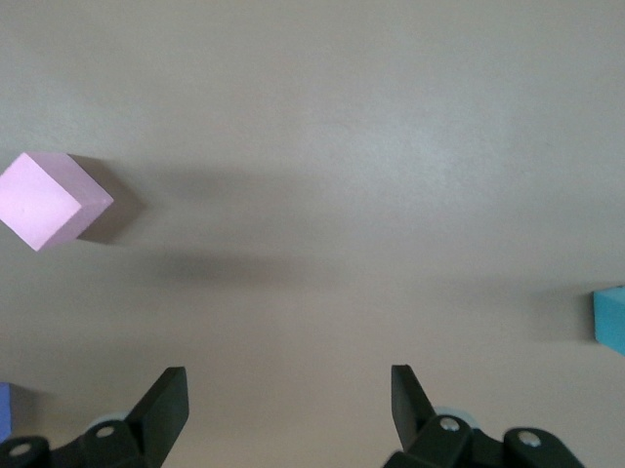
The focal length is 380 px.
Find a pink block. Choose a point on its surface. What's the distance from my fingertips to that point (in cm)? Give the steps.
Where the fingertips would meet: pixel (289, 373), depth ≈ 16.4 cm
Pink block: pixel (51, 200), depth ≈ 31.7 cm
Ahead = object depth - fingertip depth = 31.7 - 16.4 = 15.3 cm
Right of the fingertips ≈ -21.2 cm
Down from the fingertips ≈ -9.0 cm
Total distance = √(ahead² + right² + down²) = √(15.3² + (-21.2)² + (-9.0)²) = 27.7 cm
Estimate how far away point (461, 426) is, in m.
0.104
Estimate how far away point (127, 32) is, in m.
0.351
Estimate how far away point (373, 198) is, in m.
0.385
